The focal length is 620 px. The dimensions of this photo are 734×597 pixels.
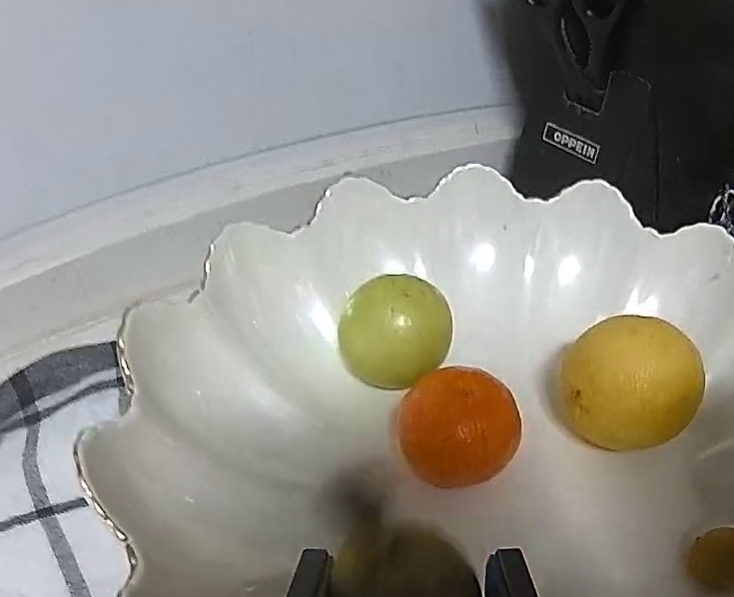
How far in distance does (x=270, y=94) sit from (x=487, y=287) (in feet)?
0.533

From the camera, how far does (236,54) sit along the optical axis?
0.309 metres

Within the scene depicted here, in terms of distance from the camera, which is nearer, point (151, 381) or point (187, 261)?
point (151, 381)

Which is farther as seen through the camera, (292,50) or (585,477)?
(292,50)

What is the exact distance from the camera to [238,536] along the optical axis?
19.6cm

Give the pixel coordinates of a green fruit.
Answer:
(393, 329)

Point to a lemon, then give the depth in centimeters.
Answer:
(629, 380), 20.6 centimeters

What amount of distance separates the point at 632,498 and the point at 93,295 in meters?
0.289

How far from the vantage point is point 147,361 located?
0.211 m

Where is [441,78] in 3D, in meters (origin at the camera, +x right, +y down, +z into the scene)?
(0.045, -0.143, 0.378)

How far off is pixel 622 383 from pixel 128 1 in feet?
0.927

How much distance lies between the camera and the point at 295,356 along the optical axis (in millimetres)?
263

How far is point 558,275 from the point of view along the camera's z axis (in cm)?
28.9

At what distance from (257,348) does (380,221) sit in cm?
8.5

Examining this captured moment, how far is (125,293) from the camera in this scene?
0.329m

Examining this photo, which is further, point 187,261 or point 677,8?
point 187,261

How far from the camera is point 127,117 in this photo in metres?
0.298

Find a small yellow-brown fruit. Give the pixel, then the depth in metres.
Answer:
(718, 557), 0.175 metres

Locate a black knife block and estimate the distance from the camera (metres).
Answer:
(625, 61), 0.291 metres

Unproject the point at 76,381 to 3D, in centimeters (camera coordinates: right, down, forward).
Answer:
(-14.2, 3.5, 27.4)

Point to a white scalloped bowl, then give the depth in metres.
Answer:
(239, 431), 0.231 metres

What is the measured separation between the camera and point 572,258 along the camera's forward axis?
0.946 ft
